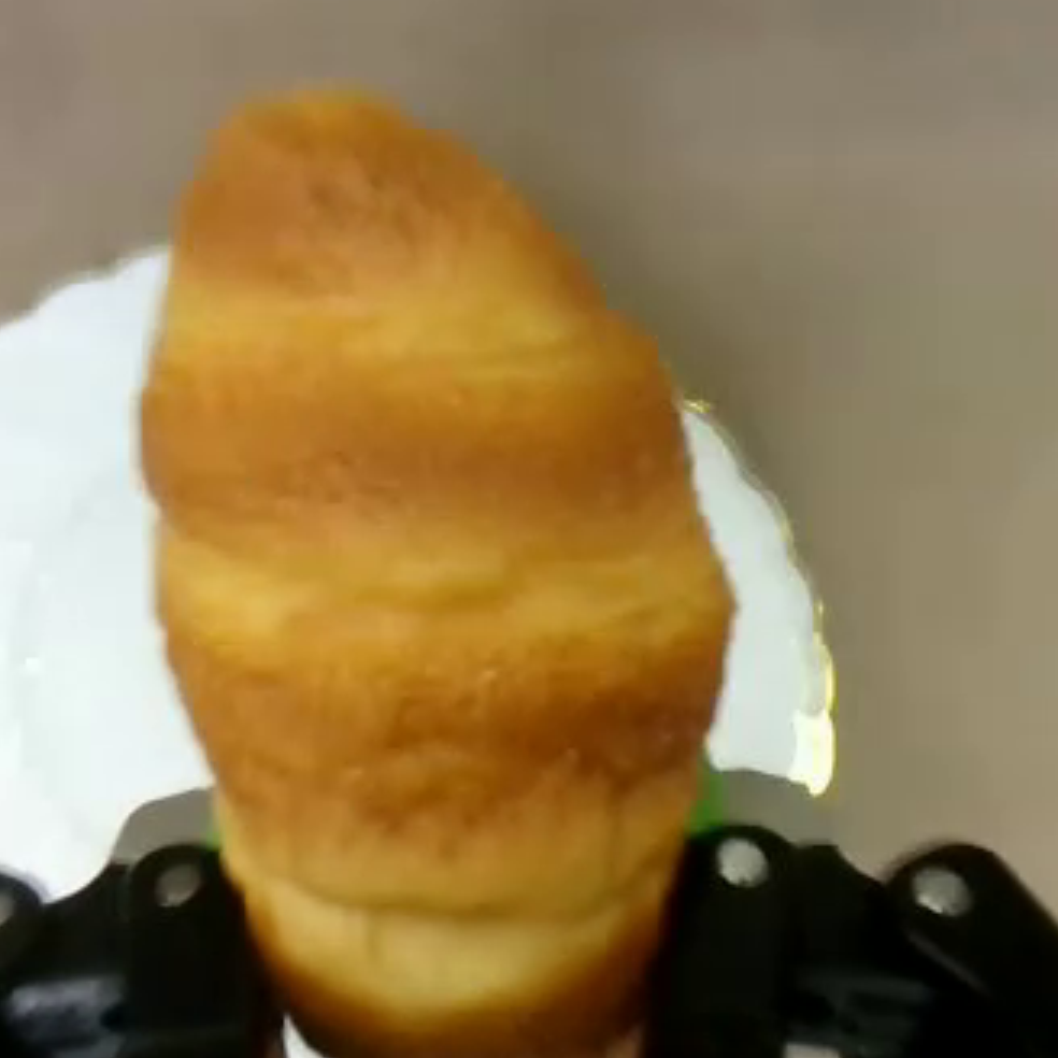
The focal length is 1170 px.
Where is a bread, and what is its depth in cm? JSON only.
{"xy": [446, 598], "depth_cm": 8.9}
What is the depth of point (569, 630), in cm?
9.0
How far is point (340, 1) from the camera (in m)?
0.21
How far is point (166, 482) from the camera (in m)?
0.10
